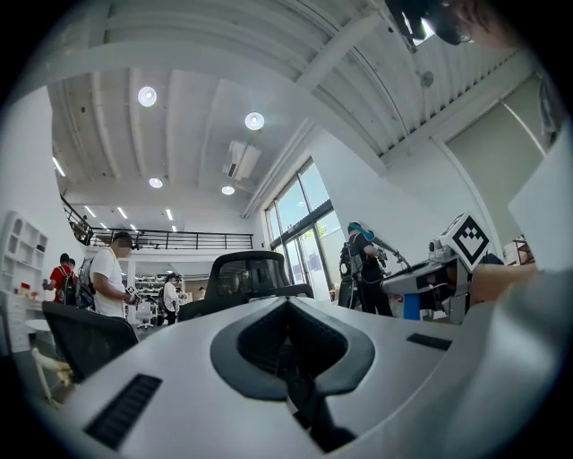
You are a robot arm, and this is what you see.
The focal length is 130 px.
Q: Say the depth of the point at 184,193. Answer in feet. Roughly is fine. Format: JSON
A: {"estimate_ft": 17}
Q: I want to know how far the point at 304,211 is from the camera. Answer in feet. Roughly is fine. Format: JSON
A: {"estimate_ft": 14}
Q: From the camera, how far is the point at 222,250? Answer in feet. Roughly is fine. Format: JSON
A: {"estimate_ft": 18}
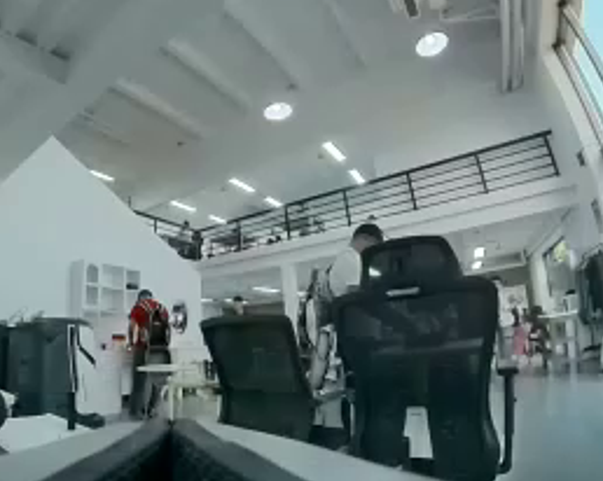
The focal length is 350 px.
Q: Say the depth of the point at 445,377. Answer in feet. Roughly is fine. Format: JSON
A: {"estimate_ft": 4}
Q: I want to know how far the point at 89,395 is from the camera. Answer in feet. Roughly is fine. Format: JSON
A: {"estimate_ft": 8}
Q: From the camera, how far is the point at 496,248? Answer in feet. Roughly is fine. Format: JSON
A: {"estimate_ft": 23}
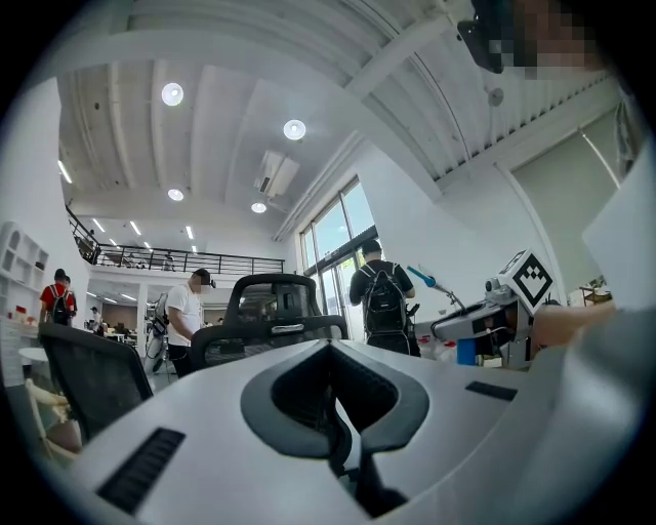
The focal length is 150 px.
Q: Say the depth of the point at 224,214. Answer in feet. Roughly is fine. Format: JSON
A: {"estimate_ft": 17}
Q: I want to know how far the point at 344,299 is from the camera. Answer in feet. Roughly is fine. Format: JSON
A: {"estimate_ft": 13}
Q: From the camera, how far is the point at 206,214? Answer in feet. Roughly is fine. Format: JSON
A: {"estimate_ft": 16}
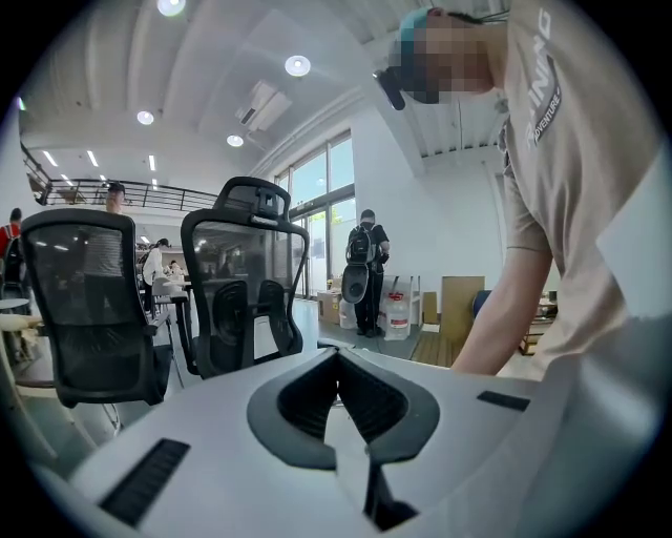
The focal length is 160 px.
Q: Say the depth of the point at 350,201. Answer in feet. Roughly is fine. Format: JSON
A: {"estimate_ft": 12}
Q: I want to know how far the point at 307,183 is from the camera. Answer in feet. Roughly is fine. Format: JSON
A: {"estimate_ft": 14}
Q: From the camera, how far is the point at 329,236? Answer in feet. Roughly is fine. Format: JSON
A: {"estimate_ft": 13}
